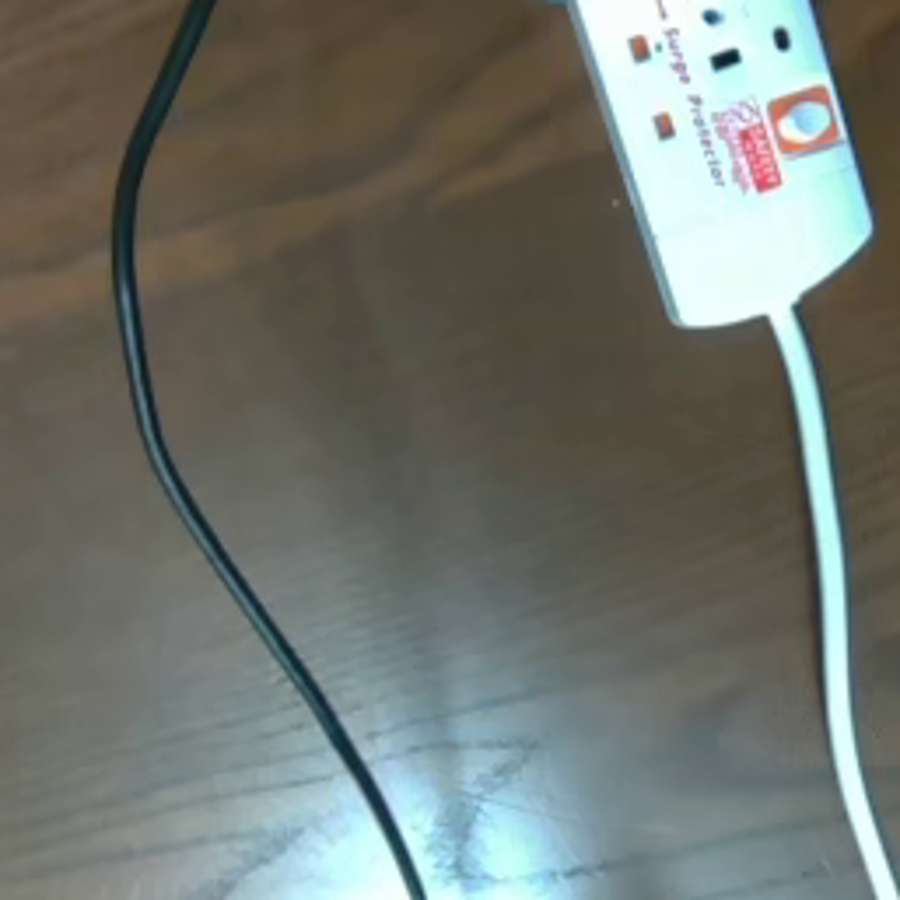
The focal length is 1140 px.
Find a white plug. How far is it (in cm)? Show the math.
Location: (709, 64)
Endpoints: (622, 160), (828, 71)
Apparent size = √((828 − 622)² + (160 − 71)²) = 224 px
True size ≈ 6.6 cm
Depth = focal length × true size / apparent size = 1140 × 6.6 / 224 = 33.6 cm
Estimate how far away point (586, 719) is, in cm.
39.2
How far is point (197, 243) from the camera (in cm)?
35.5
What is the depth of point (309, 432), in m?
0.37
